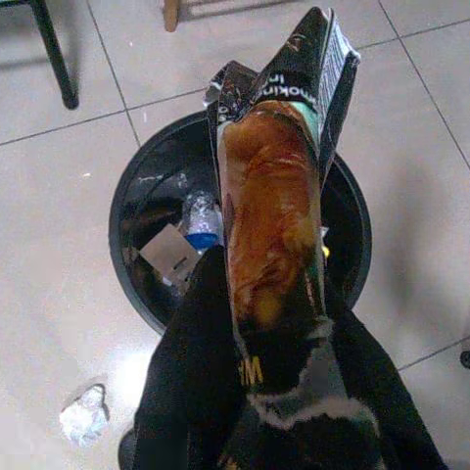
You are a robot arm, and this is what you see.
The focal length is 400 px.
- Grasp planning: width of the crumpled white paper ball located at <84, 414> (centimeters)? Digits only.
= 6.4
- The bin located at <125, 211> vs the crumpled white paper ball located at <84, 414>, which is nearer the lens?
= bin
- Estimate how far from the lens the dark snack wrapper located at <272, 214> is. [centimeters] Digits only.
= 6.0
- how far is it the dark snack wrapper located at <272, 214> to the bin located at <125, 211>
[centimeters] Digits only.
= 34.4
